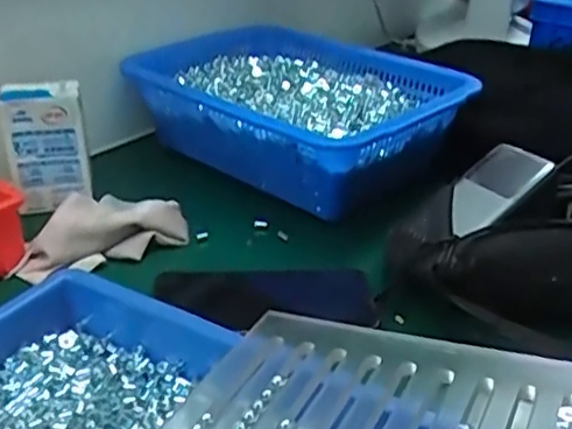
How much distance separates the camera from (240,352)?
40.1 cm

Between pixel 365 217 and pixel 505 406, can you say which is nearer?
pixel 505 406

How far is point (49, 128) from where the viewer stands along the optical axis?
23.48 inches

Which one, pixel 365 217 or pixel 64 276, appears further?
pixel 365 217

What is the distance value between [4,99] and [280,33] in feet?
1.171

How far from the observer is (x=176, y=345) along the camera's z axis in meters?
0.427

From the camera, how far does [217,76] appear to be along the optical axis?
0.738 meters

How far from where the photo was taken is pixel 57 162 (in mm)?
611

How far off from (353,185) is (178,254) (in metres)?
0.156

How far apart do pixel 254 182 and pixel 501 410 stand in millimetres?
373

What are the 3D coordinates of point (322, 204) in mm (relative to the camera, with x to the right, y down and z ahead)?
(31, -8, 600)

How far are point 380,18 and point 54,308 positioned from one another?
0.739 metres

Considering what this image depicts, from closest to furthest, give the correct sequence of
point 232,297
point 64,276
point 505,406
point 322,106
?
point 505,406
point 64,276
point 232,297
point 322,106

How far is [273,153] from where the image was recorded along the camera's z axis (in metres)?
0.600

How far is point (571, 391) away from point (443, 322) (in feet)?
0.519

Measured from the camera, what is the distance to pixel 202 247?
59.0cm

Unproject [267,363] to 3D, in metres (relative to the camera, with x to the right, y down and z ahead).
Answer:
(-0.010, 0.082, 0.390)

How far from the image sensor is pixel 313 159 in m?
0.563

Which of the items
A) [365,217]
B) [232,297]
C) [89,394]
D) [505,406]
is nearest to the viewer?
[505,406]

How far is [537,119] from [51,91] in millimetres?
461

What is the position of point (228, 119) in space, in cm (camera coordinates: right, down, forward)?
(-5.0, -8.3, 61.6)

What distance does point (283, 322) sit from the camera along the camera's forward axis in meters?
0.407

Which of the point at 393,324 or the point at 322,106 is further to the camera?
the point at 322,106
